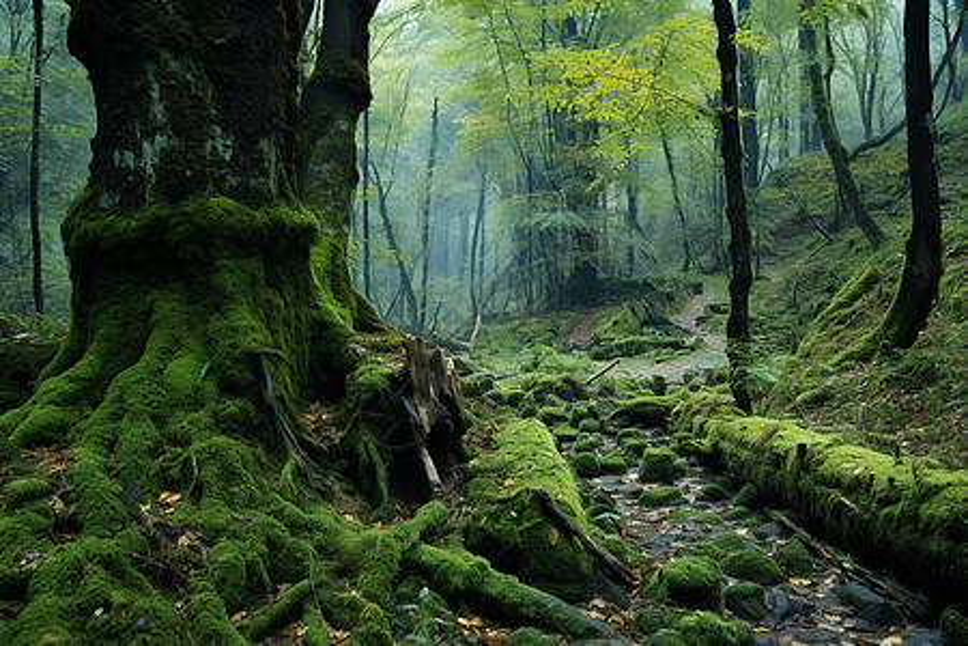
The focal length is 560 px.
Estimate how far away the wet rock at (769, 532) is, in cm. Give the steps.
Edge pixels: (753, 531), (781, 531)
Real size ~ 23.5 cm
Size in the image = 781 - 753 = 28 px
Distance = focal length * real size / size in the image = 560 * 23.5 / 28 = 470.0 cm
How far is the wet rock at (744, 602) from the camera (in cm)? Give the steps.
Edge pixels: (724, 602), (766, 602)
Real size ~ 26.5 cm
Size in the image = 766 - 724 = 42 px
Distance = focal length * real size / size in the image = 560 * 26.5 / 42 = 353.3 cm
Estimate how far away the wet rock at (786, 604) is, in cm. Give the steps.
Edge pixels: (766, 604), (812, 604)
Real size ~ 29.4 cm
Size in the image = 812 - 766 = 46 px
Distance = focal length * real size / size in the image = 560 * 29.4 / 46 = 357.9 cm
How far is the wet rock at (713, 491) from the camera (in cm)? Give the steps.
Edge pixels: (696, 495), (731, 495)
Real size ~ 35.7 cm
Size in the image = 731 - 696 = 35 px
Distance = focal length * real size / size in the image = 560 * 35.7 / 35 = 571.2 cm
